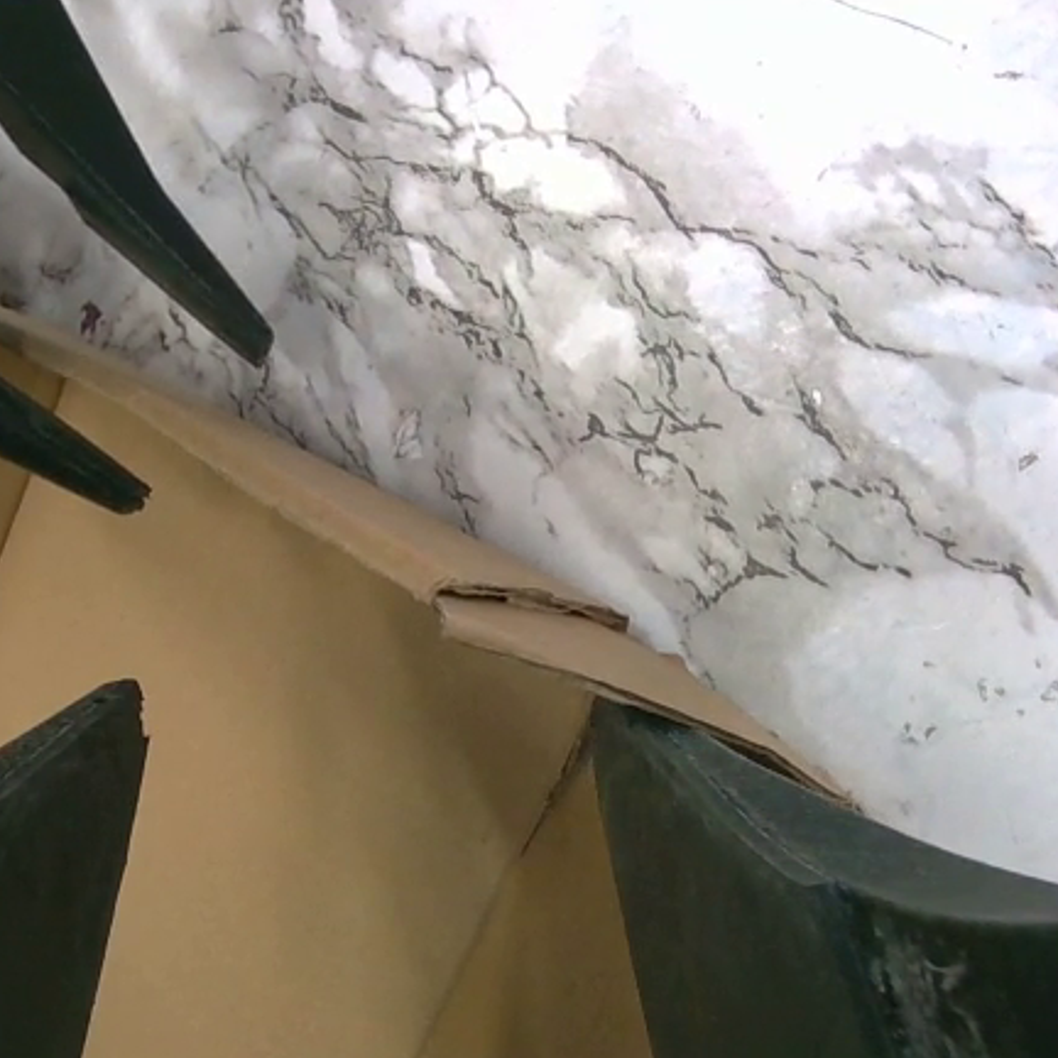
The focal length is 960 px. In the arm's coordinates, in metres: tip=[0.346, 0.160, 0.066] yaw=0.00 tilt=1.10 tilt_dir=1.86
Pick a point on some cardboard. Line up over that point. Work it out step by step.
Cardboard: at (371, 953)
Going straight down, the gripper lands at: (499, 710)
Gap right in the picture ≈ -0.033 m
Gap up in the picture ≈ -0.051 m
Picture right, in the arm's axes = (cos(yaw), sin(yaw)) = (cos(0.00), sin(0.00)) = (1.000, 0.000)
Picture up, in the arm's axes = (-sin(yaw), cos(yaw)) = (0.000, 1.000)
Move = gap right × picture right + gap up × picture up = -0.033 × (1.000, 0.000) + (-0.051) × (0.000, 1.000) = (-0.033, -0.051) m
Target = tip + move = (0.346, 0.160) + (-0.033, -0.051) = (0.313, 0.109) m
Distance to move = √((-0.033)² + (-0.051)²) = 0.061 m
Lined up before the move (within 0.02 m)? 0.061 ≥ 0.02, so no
